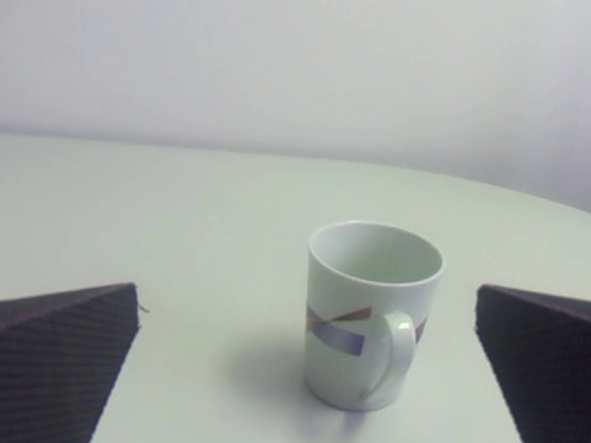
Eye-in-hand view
What distance is the white cup at 371,313 from the camera at? 29.9 centimetres
Which one's nearer, the spot at 554,176 or the spot at 493,220? the spot at 493,220
what's the real distance the white cup at 371,313 to the spot at 493,220 39.7 centimetres
